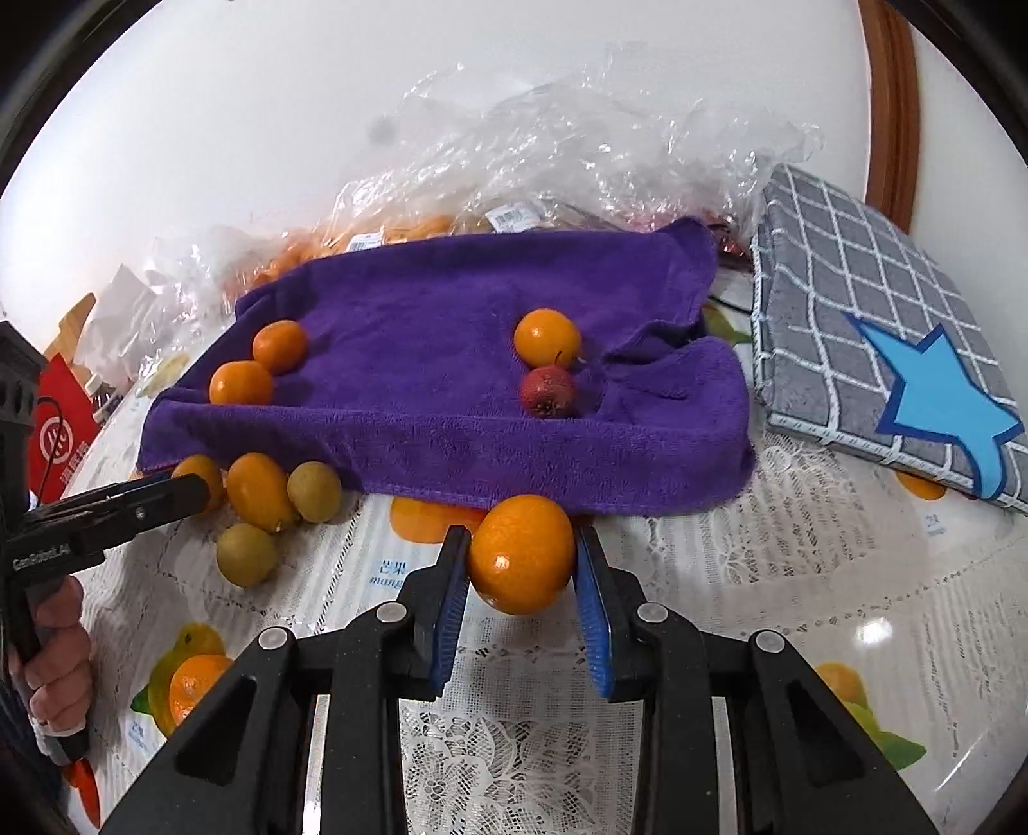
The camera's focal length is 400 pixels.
Relative to the grey checked cloth at column 829, row 256, is the orange at column 522, row 546 farther from or closer to the camera? Answer: closer
quick one: does the orange at column 522, row 546 move right or left to get to the grey checked cloth at column 829, row 256? Answer: right
Can you confirm whether the orange at column 522, row 546 is narrower than 2 inches? (yes/no) Answer: Yes.
Which way, left or right, should the small dark red fruit at column 547, row 390 be dragged across the image to reach the grey checked cloth at column 829, row 256? Answer: right
With respect to the camera, is the small dark red fruit at column 547, row 390 moved farther or closer when it's brought to the orange at column 522, row 546? Answer: closer
Which vertical direction in the frame gets the orange at column 522, row 546 over to the small dark red fruit at column 547, row 390? Answer: up
